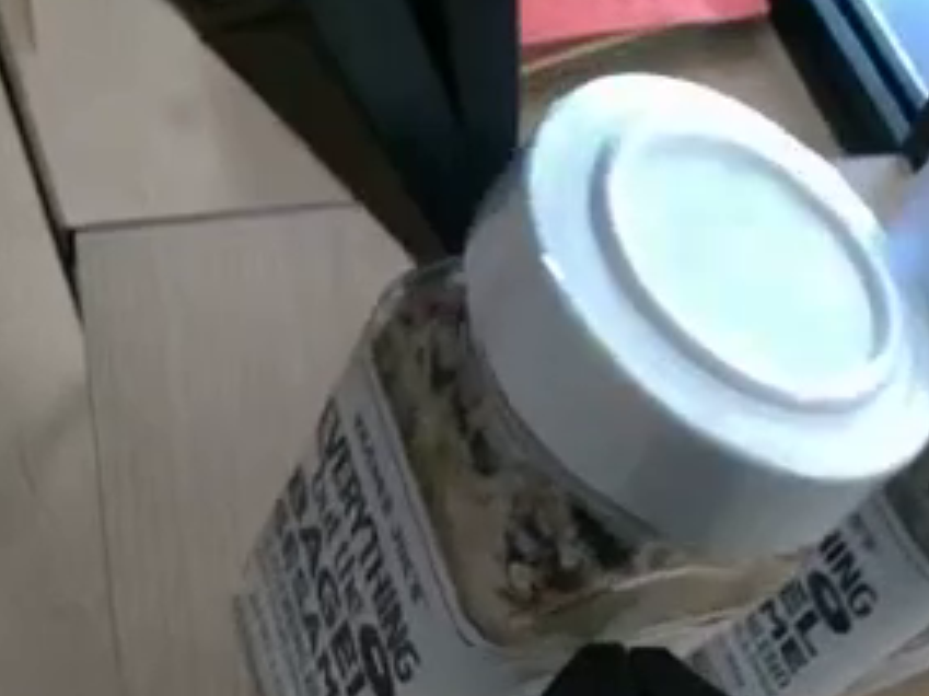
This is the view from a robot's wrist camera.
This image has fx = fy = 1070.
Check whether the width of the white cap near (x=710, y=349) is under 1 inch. Nope.
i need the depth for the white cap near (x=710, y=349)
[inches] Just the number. 3.3
